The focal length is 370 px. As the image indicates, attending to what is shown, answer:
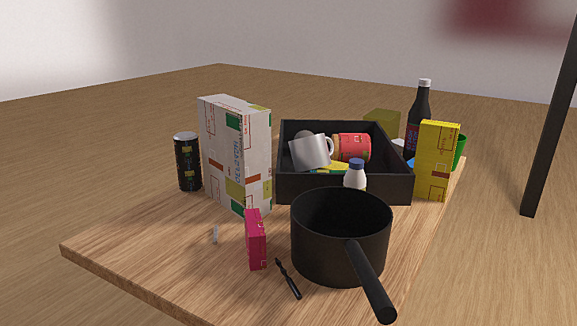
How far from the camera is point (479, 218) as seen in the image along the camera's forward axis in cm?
202.3

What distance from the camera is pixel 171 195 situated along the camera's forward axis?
86.1 centimetres

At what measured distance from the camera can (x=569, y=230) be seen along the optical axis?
191.8cm

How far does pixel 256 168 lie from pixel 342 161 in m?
0.330

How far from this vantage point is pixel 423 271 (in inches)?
63.76

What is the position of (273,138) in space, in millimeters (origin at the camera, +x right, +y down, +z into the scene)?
(-49, -81, 1222)

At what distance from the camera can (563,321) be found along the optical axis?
53.54 inches

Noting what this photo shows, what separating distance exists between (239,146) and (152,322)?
38.87 inches

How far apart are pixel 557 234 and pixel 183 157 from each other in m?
1.974

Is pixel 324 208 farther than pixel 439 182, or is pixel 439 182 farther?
pixel 439 182

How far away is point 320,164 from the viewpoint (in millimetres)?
854

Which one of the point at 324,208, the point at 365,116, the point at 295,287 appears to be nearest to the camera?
the point at 295,287

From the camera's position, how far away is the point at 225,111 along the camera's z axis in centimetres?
70.7

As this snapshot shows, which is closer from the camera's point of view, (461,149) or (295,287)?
(295,287)

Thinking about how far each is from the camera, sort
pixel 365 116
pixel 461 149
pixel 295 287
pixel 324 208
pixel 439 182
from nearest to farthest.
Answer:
pixel 295 287
pixel 324 208
pixel 439 182
pixel 461 149
pixel 365 116

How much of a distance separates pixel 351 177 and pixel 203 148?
0.327 m

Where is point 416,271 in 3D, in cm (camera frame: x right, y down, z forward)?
(21.8, 18.4, 62.7)

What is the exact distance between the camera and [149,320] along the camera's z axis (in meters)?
1.380

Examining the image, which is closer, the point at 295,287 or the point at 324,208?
the point at 295,287

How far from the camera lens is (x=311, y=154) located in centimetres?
85.0

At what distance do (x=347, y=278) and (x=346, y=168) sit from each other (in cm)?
40.2

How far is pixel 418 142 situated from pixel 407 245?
244 millimetres

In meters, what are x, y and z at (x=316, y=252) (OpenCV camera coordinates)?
(0.042, 0.135, 0.568)
